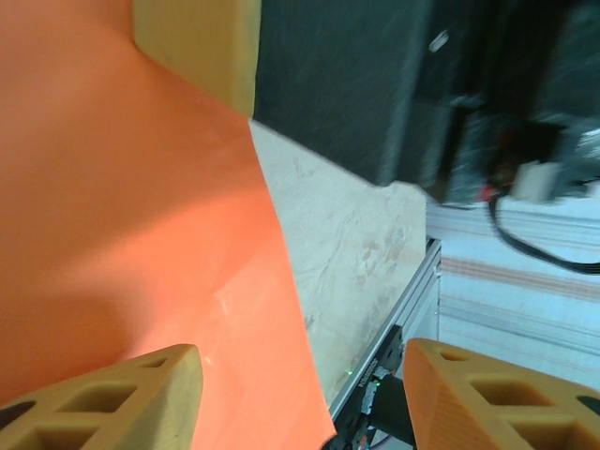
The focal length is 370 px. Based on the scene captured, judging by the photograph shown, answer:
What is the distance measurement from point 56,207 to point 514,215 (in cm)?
61.8

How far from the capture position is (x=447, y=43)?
0.248ft

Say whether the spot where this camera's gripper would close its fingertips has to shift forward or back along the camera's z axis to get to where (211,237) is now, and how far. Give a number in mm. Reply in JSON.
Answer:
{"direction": "forward", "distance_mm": 27}

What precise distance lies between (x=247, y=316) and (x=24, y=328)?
0.071 meters

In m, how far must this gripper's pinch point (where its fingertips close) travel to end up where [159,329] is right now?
0.046

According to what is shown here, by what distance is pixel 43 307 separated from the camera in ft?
0.278

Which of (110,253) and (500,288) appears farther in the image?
(500,288)

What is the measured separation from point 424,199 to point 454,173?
0.465 m

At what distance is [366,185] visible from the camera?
0.362 metres

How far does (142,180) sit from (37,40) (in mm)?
38

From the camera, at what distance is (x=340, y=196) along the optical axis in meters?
0.323

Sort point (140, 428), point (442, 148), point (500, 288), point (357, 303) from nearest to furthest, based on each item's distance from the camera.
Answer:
point (140, 428) < point (442, 148) < point (357, 303) < point (500, 288)

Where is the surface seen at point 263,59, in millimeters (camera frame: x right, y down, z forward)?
(-6, -32, 71)

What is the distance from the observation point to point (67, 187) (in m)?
0.085

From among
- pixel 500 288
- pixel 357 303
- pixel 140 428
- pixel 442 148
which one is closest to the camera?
pixel 140 428

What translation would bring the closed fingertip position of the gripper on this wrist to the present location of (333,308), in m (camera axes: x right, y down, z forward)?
(0.034, 0.046, 0.249)

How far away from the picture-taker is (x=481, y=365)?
0.244ft

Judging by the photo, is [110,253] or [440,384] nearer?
[440,384]

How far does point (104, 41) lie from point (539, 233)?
2.060 feet

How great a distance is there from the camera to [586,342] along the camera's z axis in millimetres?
589

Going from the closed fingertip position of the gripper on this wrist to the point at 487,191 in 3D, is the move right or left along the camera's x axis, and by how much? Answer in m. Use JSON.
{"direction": "right", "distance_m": 0.047}

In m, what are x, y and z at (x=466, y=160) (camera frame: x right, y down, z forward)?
(0.041, -0.015, 0.087)

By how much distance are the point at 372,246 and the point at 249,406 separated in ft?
0.907

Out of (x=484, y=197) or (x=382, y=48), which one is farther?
(x=484, y=197)

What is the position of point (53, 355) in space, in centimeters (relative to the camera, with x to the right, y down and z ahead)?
(-5.9, 3.2, 8.8)

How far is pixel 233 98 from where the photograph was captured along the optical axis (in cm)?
7.4

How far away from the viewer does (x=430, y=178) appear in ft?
0.291
